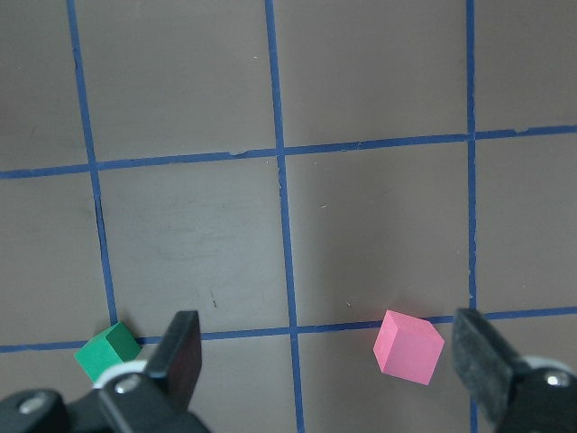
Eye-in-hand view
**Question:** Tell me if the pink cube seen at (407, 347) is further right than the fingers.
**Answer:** Yes.

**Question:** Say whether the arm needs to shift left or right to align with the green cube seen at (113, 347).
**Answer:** Should be left.

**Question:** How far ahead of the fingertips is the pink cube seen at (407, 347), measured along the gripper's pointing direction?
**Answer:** Roughly 0.308 metres.

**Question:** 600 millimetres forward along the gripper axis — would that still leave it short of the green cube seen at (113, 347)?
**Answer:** No.

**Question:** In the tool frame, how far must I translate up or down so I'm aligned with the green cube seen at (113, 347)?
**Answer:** Move the gripper 0.195 metres down.

